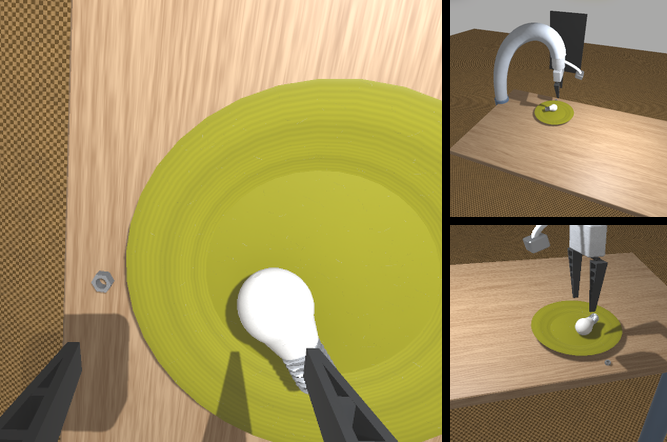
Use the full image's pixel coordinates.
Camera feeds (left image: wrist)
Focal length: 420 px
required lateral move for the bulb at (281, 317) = right
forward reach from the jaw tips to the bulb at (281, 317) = 6 centimeters
